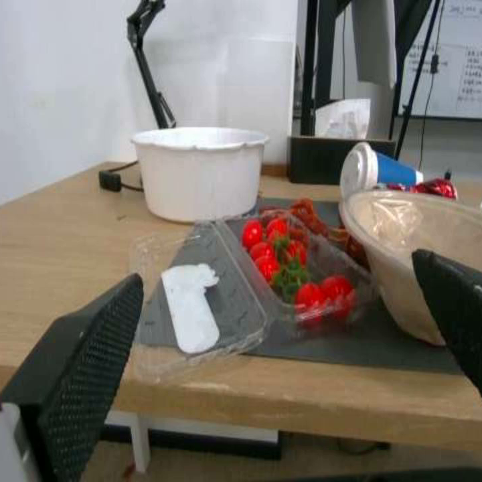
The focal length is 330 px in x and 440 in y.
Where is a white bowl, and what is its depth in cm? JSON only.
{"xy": [200, 171], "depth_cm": 46.5}
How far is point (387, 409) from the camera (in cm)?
21.9
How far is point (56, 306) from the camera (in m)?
0.31
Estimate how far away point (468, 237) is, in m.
0.32
